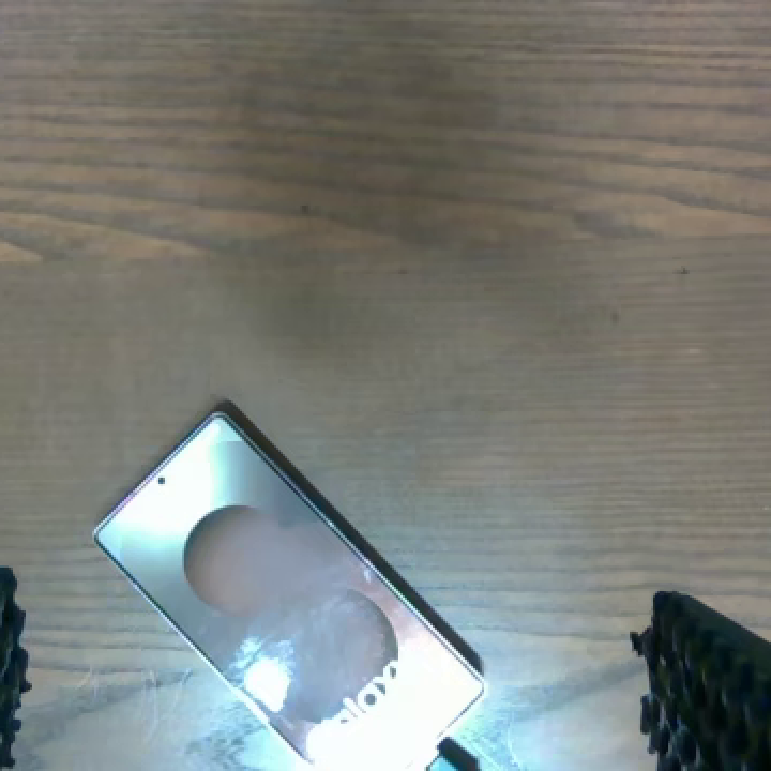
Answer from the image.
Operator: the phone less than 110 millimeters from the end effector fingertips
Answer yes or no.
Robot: no
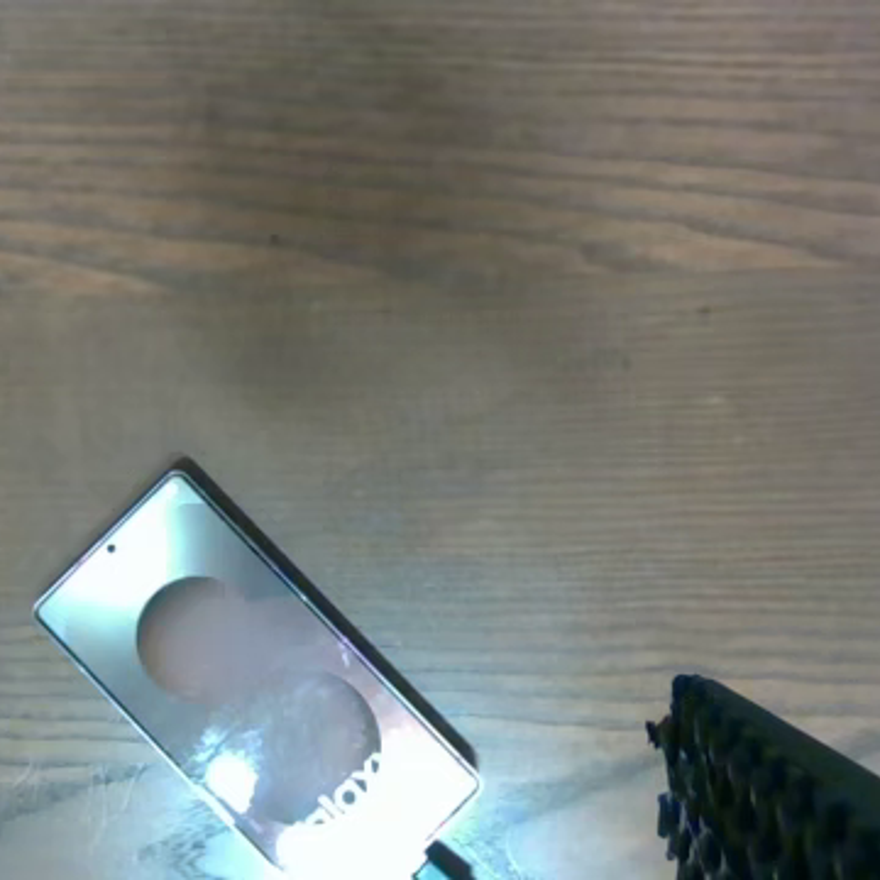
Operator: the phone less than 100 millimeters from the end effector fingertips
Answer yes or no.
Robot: no
